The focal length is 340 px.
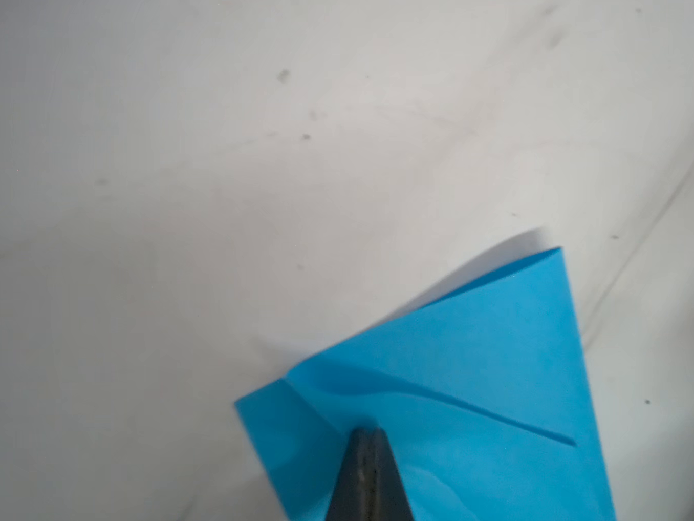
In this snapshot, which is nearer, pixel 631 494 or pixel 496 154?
pixel 496 154

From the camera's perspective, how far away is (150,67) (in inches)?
3.03

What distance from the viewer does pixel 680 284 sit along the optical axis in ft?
0.378

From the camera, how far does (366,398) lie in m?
0.094

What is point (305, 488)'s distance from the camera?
9.5cm

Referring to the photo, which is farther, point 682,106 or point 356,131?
point 682,106

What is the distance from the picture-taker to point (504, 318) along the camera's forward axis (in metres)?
0.099

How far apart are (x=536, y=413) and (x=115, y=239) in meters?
0.125

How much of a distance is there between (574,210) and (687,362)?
0.253 ft

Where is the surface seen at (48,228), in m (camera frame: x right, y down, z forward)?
(-0.063, -0.006, 0.077)

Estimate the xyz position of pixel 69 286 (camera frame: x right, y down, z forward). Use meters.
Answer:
(-0.060, 0.005, 0.079)

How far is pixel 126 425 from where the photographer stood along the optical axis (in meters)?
0.085

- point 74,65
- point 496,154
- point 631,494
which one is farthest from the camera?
point 631,494

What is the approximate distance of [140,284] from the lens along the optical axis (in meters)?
0.082

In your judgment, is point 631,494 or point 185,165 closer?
point 185,165

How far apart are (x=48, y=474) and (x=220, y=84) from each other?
91 millimetres

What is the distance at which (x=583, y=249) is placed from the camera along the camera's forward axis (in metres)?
0.105

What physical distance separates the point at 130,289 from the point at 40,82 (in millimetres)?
43

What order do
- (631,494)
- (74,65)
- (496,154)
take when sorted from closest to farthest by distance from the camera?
1. (74,65)
2. (496,154)
3. (631,494)

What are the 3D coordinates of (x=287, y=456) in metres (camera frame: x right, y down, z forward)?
(-0.015, 0.049, 0.093)

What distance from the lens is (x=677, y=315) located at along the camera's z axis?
117mm

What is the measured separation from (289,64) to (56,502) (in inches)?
4.30

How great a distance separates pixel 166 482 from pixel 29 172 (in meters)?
0.073
